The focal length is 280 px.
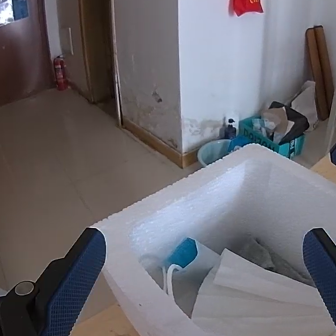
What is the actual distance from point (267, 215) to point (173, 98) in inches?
55.53

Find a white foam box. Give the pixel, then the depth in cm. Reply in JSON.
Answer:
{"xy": [157, 318], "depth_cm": 12.7}

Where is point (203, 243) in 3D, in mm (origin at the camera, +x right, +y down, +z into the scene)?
(30, 68, 239)

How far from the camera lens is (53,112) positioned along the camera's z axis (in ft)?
9.03

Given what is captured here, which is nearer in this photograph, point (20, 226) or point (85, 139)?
point (20, 226)

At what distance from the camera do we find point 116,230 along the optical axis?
17.8 centimetres

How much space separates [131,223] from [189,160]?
5.357ft

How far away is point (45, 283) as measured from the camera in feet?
0.26

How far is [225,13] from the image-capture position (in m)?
1.40

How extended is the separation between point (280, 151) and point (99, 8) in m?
2.09

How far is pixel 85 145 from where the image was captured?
2.14m

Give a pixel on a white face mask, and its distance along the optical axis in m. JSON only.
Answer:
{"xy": [260, 305], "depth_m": 0.186}

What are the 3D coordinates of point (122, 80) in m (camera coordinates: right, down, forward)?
(-0.365, -0.669, 2.056)

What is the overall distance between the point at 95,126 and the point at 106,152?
1.633 feet

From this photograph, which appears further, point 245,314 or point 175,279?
point 175,279

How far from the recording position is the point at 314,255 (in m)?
0.10

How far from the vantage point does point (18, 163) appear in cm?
198.7

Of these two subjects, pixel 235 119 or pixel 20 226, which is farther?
pixel 235 119

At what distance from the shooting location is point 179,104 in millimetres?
1560
